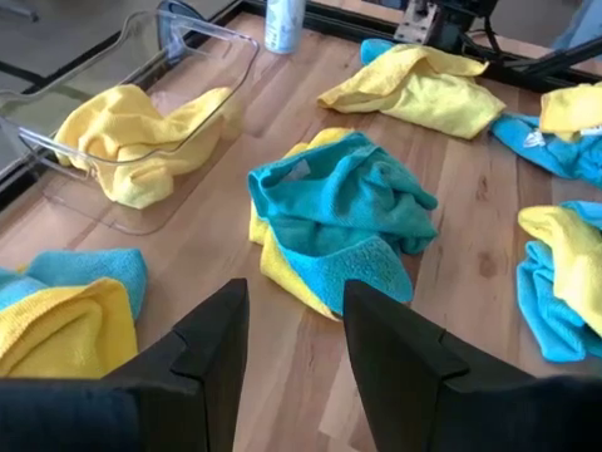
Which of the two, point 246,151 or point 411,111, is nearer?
point 246,151

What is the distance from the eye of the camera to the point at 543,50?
30.80 inches

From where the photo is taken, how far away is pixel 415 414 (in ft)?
0.226

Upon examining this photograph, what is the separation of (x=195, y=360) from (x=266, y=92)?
567 mm

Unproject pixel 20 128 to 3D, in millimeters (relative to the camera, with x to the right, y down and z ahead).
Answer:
(-241, -84, 326)

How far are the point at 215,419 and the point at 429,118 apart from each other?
565mm

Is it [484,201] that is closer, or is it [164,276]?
[164,276]

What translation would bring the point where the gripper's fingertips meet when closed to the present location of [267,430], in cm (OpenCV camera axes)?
(-2.5, 13.1, 18.7)

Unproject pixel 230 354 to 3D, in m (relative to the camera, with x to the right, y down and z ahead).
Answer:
(-0.013, 0.024, 0.074)

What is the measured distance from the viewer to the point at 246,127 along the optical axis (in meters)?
0.527

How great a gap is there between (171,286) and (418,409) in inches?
12.76

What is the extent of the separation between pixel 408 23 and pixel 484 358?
77.8 centimetres

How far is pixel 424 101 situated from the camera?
57.1 cm

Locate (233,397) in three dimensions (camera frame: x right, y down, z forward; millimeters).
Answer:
(-14, 36, 84)

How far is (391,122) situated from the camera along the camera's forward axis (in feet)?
1.891

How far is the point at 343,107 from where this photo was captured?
56.9cm

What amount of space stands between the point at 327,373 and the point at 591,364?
0.234 metres

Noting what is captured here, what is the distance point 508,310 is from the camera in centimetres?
40.0

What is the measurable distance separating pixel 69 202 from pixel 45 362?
8.01 inches

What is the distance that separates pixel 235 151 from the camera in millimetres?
491

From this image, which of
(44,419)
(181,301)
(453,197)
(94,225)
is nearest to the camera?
(44,419)

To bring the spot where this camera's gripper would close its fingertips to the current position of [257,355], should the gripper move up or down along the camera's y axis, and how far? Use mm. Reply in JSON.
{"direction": "down", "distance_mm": 87}

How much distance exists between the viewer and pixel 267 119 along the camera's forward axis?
1.781 ft

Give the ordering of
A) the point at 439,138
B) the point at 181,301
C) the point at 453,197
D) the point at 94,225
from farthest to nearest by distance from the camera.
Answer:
the point at 439,138 → the point at 453,197 → the point at 94,225 → the point at 181,301

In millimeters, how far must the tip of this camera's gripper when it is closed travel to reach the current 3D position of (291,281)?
248

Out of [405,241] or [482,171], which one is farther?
[482,171]

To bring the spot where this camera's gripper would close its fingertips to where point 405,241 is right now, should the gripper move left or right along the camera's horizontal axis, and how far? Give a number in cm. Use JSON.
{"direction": "right", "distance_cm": 10.2}
